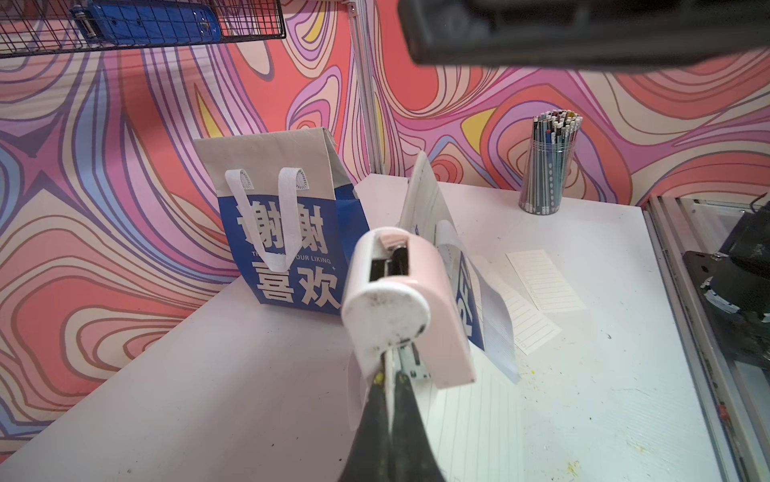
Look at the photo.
### I'd like the real length of the thin lined receipt near (554, 297), please. Answer in cm. A rough figure will do. Write numbers in words.
Thirteen centimetres

### How far from the camera would you say the bag near (295, 225) is (cm)? A rough figure will do. Write numbers in words.
Thirty-four centimetres

